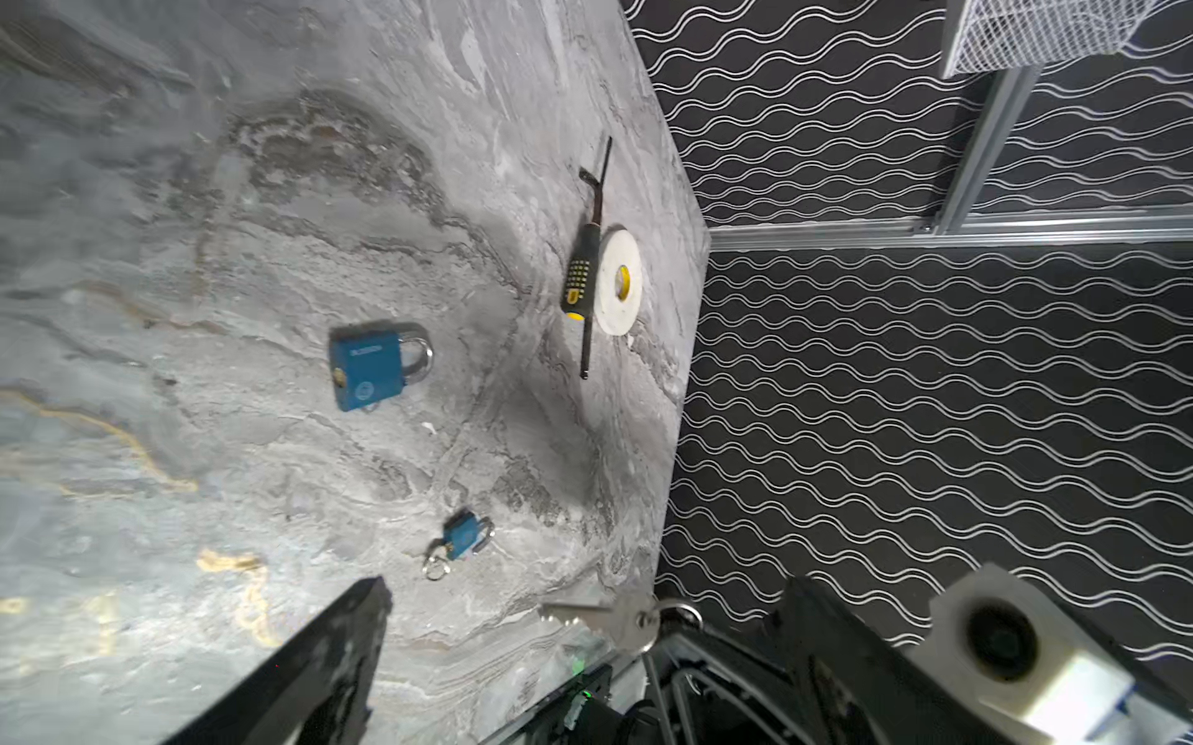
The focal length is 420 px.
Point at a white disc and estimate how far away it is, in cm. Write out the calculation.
Position in the image: (619, 275)
Edge pixels: (610, 335), (630, 233)
Span in the image = sqrt((630 - 610)^2 + (335 - 233)^2) = 104 px
Real span: about 12.1 cm
Depth = focal length * real span / span in the image = 420 * 12.1 / 104 = 48.9 cm
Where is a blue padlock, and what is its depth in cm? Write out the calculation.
Position in the image: (370, 376)
Edge pixels: (376, 328), (388, 397)
Span in the image = sqrt((388 - 376)^2 + (397 - 328)^2) = 70 px
Real span: about 3.8 cm
Depth = focal length * real span / span in the image = 420 * 3.8 / 70 = 22.8 cm
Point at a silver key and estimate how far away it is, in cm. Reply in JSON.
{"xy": [627, 622], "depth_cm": 13.9}
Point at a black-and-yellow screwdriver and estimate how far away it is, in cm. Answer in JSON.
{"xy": [581, 267], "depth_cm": 41.3}
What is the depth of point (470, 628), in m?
0.344
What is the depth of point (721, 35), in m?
0.523
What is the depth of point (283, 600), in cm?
21.9
